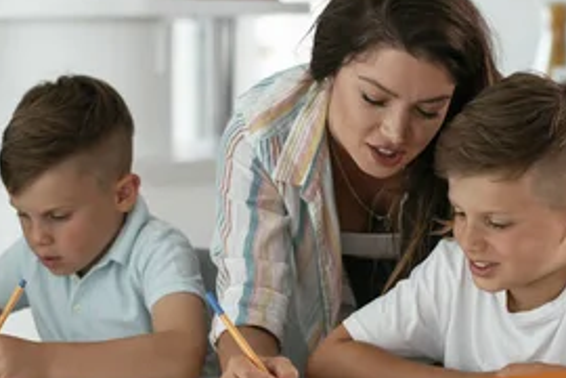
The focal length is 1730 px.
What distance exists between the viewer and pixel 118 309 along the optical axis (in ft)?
7.22

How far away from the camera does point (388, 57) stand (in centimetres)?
203

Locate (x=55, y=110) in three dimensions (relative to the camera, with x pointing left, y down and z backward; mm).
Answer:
(291, -101, -2203)

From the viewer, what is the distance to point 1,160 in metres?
2.17

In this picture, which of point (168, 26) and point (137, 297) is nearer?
point (137, 297)

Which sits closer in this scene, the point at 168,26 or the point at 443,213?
the point at 443,213

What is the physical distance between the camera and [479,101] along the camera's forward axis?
1926 mm

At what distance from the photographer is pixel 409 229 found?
2.16 meters

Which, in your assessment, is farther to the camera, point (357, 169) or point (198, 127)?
point (198, 127)

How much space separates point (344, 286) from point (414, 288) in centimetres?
26

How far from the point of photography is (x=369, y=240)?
2225mm

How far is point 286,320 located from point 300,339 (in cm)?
10

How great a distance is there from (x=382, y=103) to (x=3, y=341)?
0.52m

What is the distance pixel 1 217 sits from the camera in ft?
12.5

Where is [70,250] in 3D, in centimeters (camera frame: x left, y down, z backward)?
(27, 8, -216)

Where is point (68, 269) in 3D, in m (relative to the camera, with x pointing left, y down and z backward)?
(0.27, 0.10, -2.18)

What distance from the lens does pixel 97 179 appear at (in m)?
2.18

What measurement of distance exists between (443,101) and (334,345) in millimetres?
314

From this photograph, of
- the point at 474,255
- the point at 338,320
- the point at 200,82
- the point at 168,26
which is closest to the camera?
the point at 474,255

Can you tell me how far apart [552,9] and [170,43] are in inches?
64.3

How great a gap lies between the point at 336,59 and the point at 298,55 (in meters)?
0.58

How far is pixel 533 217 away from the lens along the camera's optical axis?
1.87 metres

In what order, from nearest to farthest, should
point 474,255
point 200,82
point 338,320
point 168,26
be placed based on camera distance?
point 474,255, point 338,320, point 168,26, point 200,82
